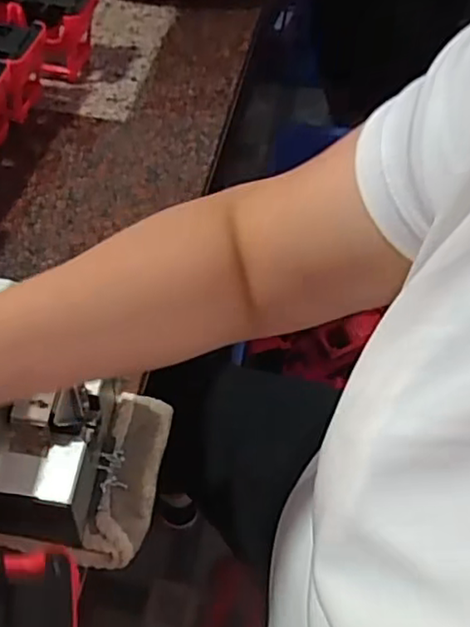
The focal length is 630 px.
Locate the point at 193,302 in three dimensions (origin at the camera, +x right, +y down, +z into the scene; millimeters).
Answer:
(-24, -4, 339)

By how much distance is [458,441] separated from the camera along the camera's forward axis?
23.3 cm

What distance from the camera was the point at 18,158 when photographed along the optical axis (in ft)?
2.418

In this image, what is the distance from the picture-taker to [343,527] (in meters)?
0.263

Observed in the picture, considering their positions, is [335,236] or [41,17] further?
[41,17]

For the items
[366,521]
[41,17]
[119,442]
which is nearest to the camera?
[366,521]

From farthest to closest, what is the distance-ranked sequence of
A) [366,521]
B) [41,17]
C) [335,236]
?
1. [41,17]
2. [335,236]
3. [366,521]

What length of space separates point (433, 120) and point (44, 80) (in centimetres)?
65.2

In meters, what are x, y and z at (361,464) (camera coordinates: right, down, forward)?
(0.049, 0.063, 0.262)

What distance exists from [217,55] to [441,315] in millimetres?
710

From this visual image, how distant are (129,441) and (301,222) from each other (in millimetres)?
238

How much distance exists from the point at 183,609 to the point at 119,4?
0.936 meters

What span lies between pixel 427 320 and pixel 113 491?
0.939 feet

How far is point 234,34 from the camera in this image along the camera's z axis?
2.984 feet

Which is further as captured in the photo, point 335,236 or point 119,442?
point 119,442

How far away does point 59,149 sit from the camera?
0.722m

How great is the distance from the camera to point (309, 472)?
1.655 feet

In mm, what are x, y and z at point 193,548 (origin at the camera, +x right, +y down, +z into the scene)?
(-74, 410, 1049)

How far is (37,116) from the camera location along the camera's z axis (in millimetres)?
765

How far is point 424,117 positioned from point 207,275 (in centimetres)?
12.0

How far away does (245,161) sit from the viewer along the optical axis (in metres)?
1.850

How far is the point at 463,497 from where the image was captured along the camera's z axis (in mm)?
227
